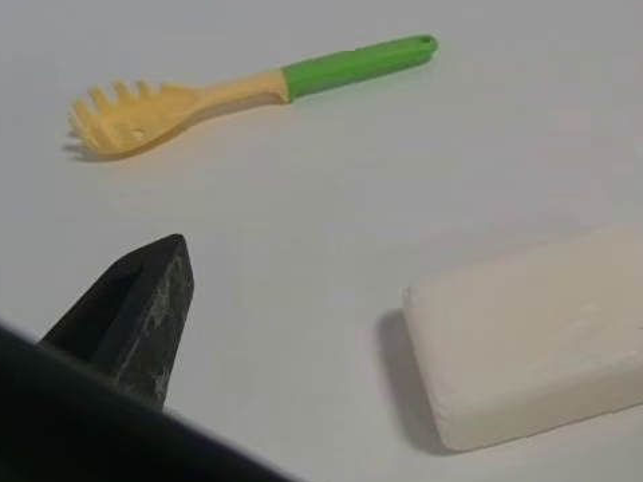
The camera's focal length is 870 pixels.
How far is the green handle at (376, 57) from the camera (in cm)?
41.5
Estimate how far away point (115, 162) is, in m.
0.40
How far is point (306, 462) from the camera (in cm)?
27.7
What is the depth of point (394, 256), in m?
0.34
